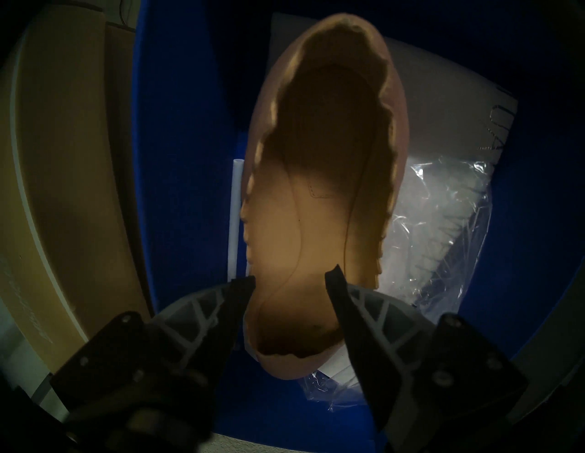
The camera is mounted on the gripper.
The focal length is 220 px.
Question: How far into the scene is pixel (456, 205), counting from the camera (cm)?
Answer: 12.2

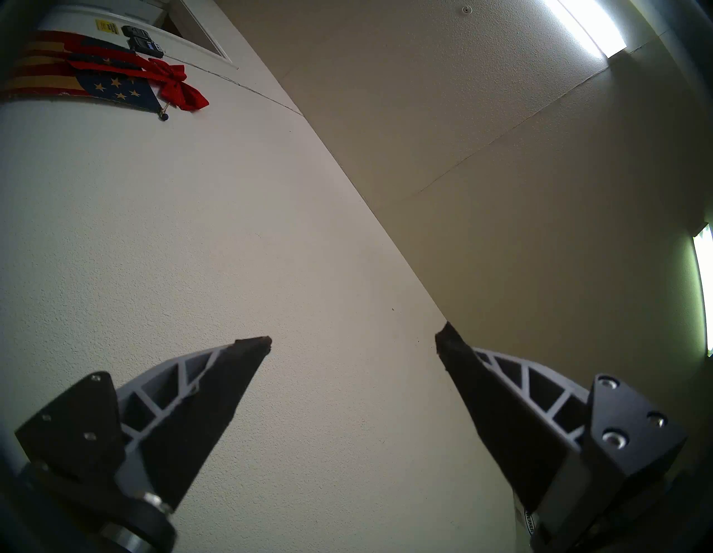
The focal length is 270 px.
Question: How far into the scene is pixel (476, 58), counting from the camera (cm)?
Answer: 145.9

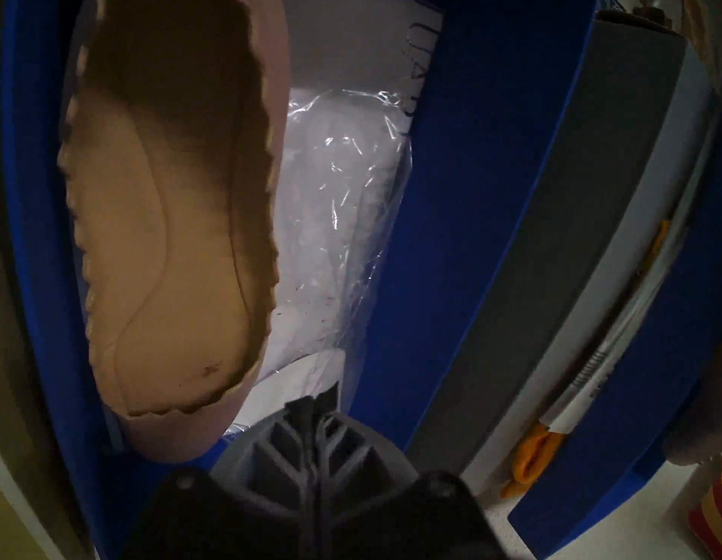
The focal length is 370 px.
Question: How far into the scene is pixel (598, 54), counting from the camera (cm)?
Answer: 14.2

